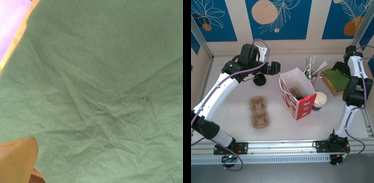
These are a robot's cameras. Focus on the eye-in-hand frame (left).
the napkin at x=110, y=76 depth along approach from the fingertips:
1.4 in
